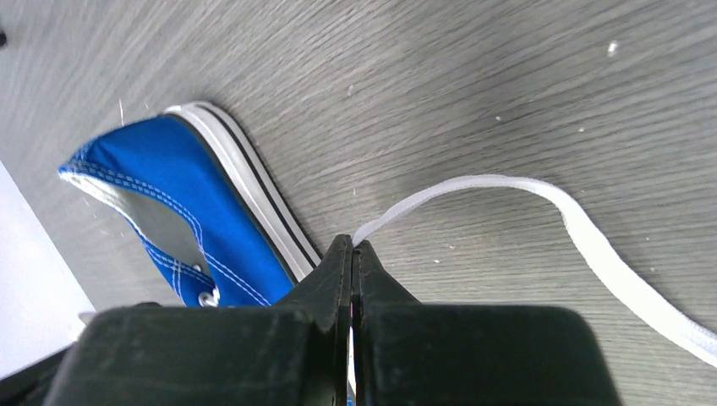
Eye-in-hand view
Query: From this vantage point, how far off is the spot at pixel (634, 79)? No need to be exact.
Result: 10 centimeters
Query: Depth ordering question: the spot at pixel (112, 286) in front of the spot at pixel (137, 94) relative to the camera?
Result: no
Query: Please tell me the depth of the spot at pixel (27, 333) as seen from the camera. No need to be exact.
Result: 58 centimeters
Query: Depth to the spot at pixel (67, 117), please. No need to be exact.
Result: 34 centimeters
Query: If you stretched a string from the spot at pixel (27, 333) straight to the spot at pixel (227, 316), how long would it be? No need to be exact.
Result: 78 centimeters
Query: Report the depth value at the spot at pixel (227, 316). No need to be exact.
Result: 3 centimeters
